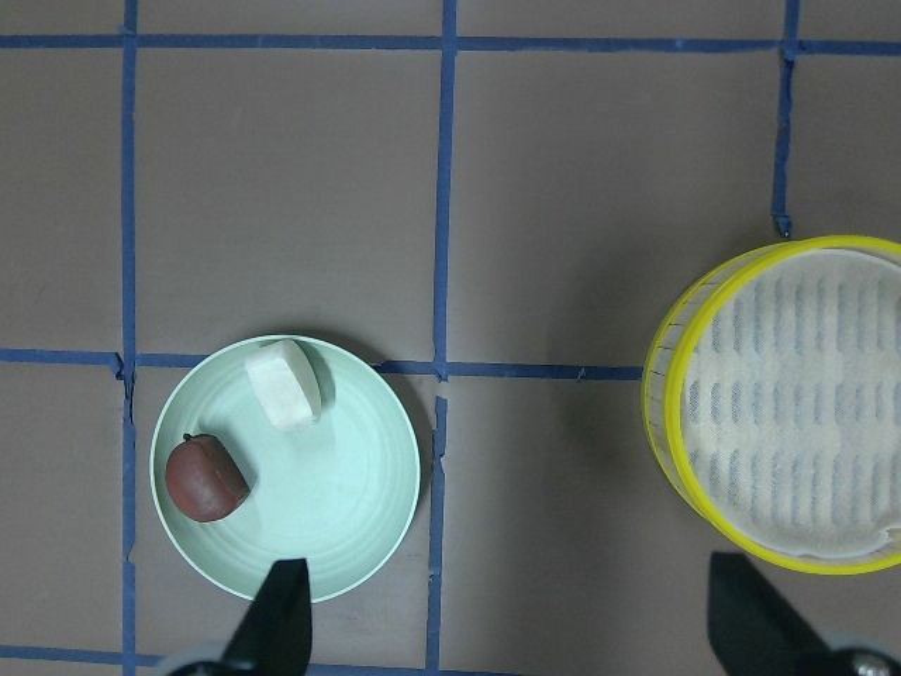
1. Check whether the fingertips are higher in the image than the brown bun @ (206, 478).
No.
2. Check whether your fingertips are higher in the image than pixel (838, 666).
Yes.
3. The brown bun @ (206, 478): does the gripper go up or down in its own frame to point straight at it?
The gripper should go down.
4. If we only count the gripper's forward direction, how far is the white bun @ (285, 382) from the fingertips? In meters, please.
That'd be 0.31 m.
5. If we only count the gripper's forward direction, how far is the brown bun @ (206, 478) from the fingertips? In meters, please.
That'd be 0.30 m.
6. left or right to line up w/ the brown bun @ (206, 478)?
Should be left.
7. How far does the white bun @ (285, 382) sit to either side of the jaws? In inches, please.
Probably 5 in to the left.
